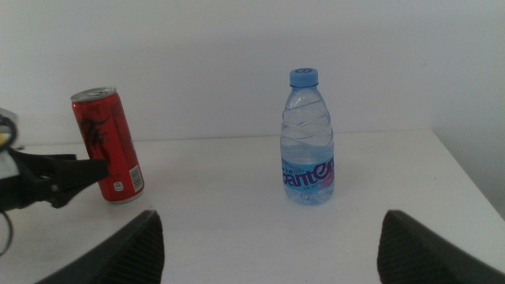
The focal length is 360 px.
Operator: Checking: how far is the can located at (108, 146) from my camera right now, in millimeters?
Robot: 443
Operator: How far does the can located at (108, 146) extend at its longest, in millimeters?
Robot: 153
